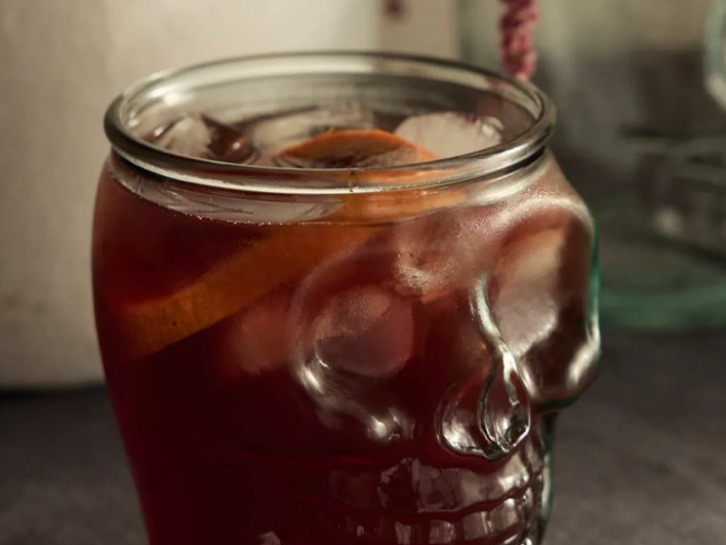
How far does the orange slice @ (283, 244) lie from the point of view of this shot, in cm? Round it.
33 cm

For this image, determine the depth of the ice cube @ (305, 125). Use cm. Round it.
37 cm

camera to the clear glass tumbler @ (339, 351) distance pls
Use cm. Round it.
33 cm

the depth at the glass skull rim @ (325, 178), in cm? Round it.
32 cm

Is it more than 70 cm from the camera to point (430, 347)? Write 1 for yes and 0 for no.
0

